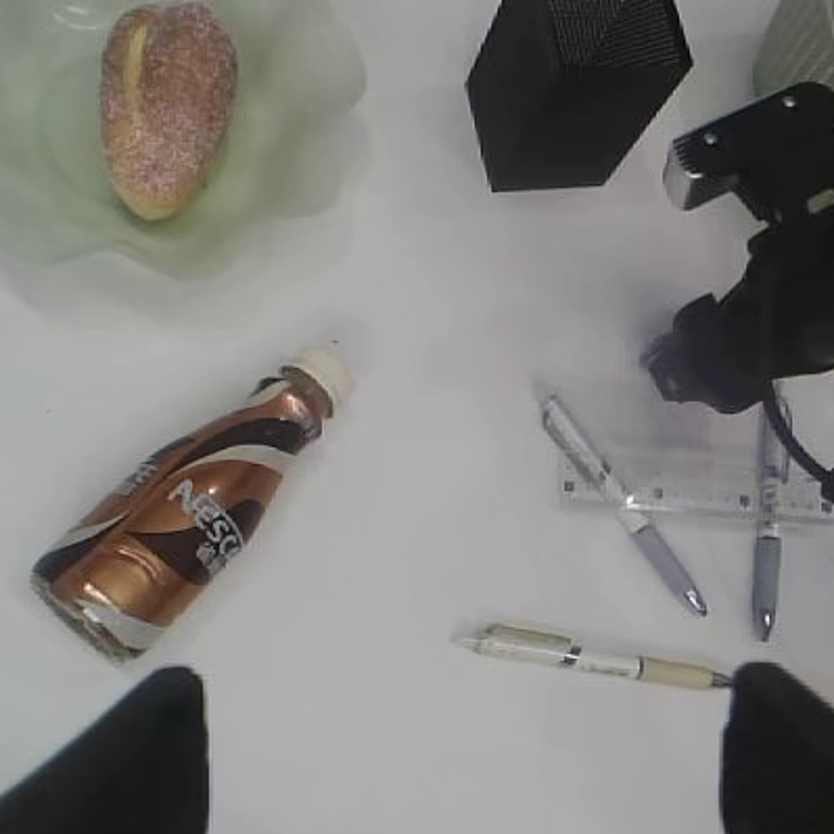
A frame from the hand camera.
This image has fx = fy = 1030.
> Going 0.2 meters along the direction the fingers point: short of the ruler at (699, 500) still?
Yes
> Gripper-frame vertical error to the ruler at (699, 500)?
Down by 0.141 meters
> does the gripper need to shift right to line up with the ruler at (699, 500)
Yes
